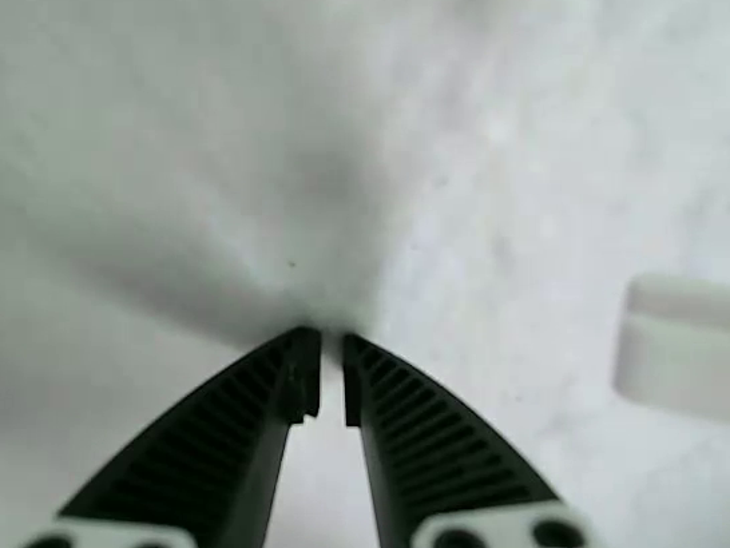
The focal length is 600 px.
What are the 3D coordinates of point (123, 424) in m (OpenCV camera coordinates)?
(-0.052, 0.032, 0.130)

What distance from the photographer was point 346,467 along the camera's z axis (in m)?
0.144

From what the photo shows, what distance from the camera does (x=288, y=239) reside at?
10.4 cm

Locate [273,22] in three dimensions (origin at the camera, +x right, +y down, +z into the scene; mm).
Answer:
(-13, -35, 82)

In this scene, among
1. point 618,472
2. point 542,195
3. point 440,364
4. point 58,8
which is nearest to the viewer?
point 58,8

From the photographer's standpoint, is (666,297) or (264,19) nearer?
(264,19)

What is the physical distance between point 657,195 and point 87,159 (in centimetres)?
9.3

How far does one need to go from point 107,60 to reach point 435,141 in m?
0.050

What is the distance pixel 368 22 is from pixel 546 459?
11.0cm

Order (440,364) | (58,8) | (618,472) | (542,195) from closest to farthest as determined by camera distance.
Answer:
(58,8) → (542,195) → (440,364) → (618,472)

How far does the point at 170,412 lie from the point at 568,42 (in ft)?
0.272

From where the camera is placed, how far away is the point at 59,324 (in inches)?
4.40

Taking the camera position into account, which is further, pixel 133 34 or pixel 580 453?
pixel 580 453

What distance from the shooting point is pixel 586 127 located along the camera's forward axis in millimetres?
95

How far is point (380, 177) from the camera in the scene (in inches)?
3.86

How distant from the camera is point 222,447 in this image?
0.305ft

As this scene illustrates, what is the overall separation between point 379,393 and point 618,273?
0.050 meters

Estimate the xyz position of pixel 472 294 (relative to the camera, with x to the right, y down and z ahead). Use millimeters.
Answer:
(20, 4, 114)

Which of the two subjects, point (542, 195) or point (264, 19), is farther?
point (542, 195)

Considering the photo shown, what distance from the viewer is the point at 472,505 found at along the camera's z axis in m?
0.083

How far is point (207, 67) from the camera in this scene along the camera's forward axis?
0.280ft

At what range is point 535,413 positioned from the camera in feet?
0.448

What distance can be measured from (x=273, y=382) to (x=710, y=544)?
143 millimetres
